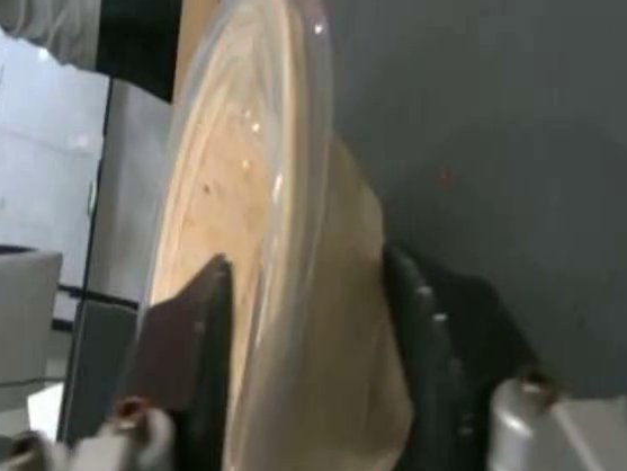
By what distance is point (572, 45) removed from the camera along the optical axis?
0.426 feet

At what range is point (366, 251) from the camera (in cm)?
13.0

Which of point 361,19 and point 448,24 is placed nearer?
point 448,24

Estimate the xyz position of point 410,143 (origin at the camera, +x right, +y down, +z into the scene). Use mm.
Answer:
(32, -23, 187)

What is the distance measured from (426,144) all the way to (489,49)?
30 mm

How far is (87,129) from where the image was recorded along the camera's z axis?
3.092 meters

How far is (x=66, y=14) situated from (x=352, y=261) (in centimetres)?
124.7

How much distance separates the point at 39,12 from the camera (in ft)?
3.824

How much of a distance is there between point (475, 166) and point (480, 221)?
0.013m

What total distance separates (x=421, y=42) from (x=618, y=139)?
8.5 cm

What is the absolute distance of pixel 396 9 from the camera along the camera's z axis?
209 mm

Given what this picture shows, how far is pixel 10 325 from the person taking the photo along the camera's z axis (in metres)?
1.684

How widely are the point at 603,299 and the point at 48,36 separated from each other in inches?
51.97

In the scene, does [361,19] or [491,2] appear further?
[361,19]

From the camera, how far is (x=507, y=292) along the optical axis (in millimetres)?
137

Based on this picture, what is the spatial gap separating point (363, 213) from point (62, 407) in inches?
19.68

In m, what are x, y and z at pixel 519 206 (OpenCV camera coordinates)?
(0.050, -0.005, 0.137)

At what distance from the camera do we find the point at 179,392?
0.288ft

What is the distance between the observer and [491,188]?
14.8 centimetres

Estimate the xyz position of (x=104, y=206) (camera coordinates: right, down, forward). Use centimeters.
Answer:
(-116.1, -12.1, 296.6)
